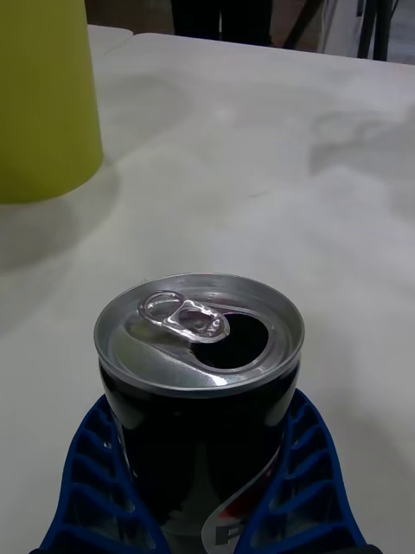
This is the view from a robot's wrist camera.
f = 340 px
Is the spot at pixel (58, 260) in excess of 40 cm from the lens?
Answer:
Nope.
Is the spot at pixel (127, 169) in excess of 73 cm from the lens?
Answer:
Nope.
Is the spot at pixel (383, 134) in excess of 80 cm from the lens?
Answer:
Nope.
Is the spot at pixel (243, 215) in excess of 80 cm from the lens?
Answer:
Nope.
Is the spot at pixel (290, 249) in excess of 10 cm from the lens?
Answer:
Yep.
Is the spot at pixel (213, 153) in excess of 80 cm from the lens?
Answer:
Nope.
